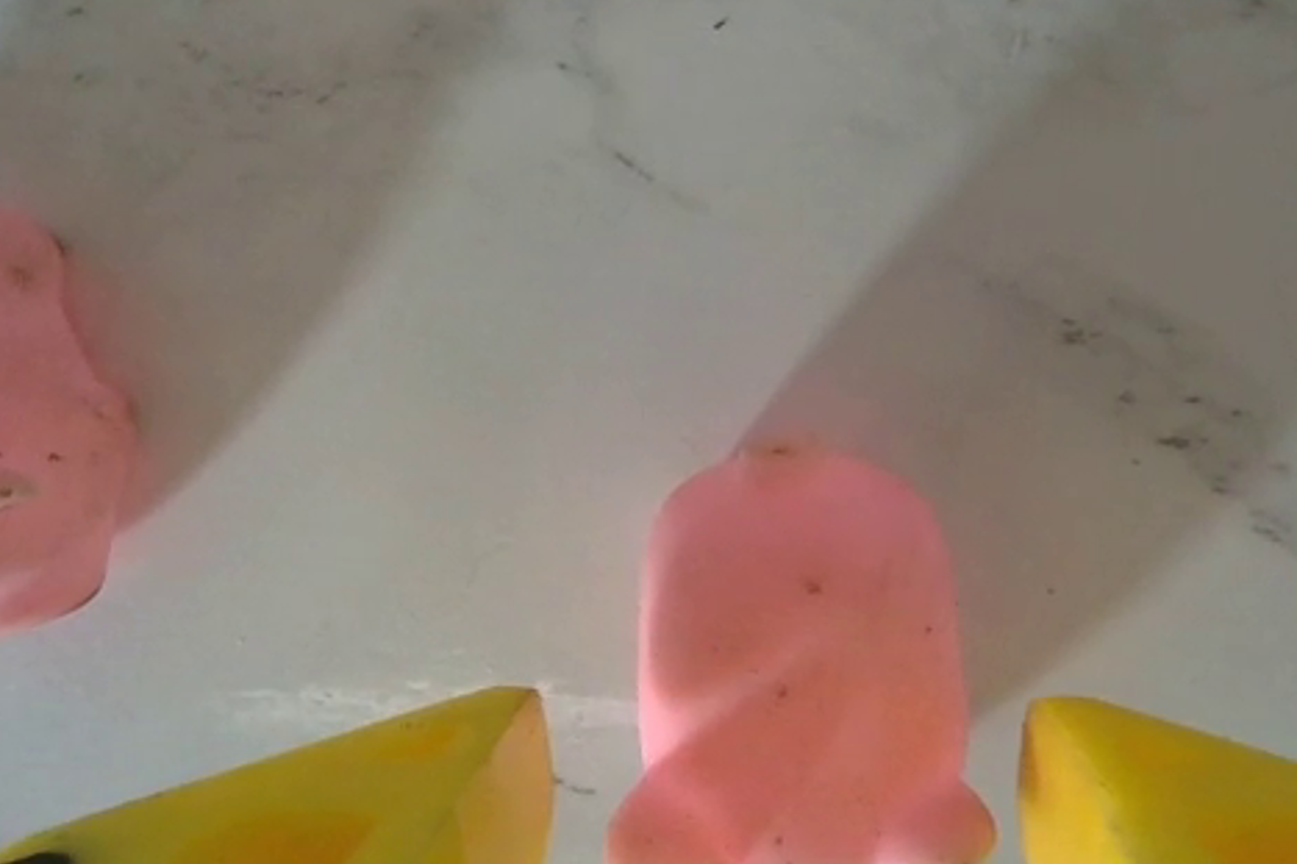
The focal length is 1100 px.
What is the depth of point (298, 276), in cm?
11.5
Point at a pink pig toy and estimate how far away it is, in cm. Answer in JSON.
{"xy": [801, 682], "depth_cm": 8.9}
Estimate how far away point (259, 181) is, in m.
0.114
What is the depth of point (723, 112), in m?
0.110
